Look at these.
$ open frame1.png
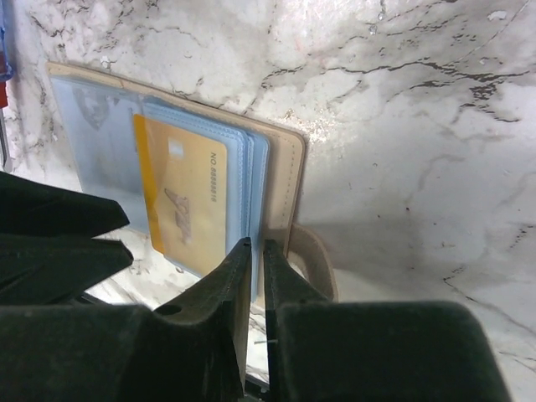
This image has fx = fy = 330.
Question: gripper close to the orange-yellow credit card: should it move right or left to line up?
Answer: Left

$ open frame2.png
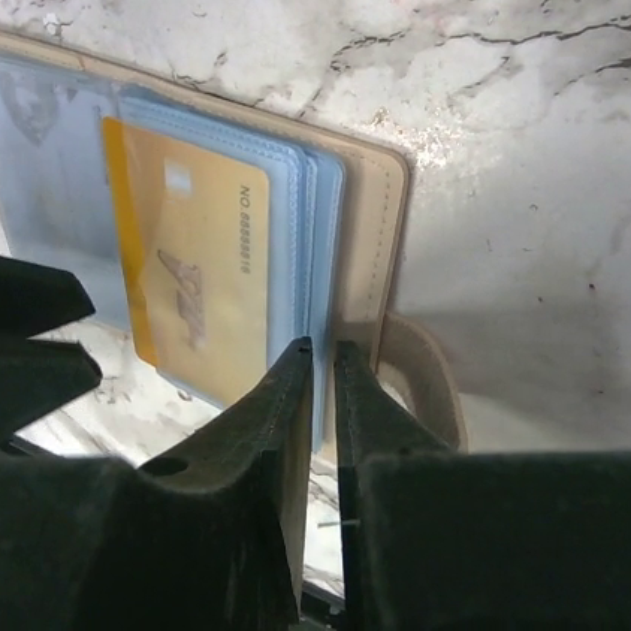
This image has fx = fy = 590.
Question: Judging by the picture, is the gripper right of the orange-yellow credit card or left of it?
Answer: Right

